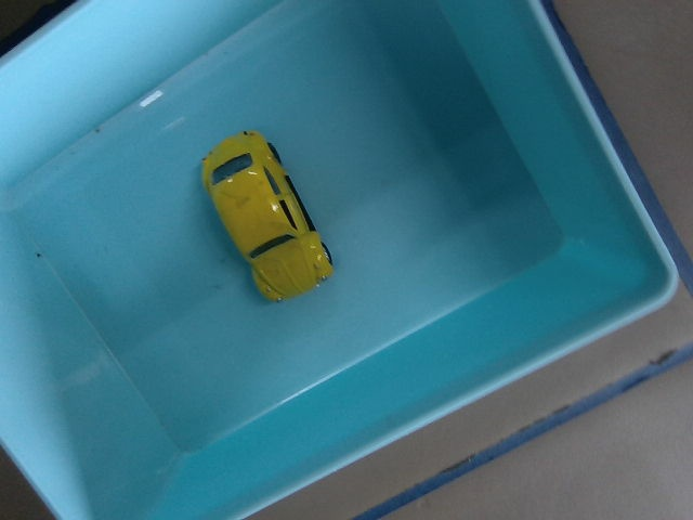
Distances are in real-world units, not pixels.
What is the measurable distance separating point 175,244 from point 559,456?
11.81 inches

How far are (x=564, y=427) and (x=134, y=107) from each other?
13.99 inches

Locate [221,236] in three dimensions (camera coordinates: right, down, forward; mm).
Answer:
(-84, -14, 333)

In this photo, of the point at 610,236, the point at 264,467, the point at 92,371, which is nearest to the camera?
the point at 610,236

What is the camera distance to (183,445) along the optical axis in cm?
36.0

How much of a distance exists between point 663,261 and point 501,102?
128 millimetres

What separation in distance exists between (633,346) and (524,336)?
125 mm

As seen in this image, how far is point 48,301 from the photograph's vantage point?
12.86 inches

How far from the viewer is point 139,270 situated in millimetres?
339

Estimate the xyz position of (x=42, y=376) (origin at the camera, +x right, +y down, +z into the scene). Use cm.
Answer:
(-18.0, 7.0, 29.5)

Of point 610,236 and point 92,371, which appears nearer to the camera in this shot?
point 610,236

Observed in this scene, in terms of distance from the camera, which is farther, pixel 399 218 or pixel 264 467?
pixel 399 218

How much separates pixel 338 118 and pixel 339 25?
0.054m

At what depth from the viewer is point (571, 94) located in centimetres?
21.0

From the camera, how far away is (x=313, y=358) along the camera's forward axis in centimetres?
34.4

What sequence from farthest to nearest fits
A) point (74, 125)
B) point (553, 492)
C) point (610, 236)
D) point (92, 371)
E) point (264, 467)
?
point (553, 492)
point (92, 371)
point (74, 125)
point (264, 467)
point (610, 236)

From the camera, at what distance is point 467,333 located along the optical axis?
292mm

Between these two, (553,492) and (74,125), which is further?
(553,492)

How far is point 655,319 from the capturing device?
12.80 inches

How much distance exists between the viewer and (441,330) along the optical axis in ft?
1.029

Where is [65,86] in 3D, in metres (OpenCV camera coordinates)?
(-0.149, -0.091, 0.263)

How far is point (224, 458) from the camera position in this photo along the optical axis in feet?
1.064

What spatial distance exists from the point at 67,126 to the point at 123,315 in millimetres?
128
